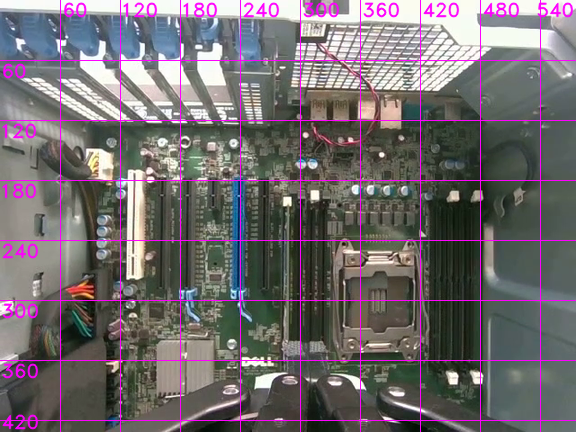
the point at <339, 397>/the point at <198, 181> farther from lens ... The point at <198, 181>.
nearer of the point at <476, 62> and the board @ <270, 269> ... The point at <476, 62>.
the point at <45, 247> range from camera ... 237 mm.
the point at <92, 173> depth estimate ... 260 mm.
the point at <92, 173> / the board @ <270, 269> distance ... 155 mm.
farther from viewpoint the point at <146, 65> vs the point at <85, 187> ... The point at <85, 187>.
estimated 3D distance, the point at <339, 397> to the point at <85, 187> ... 264 mm.
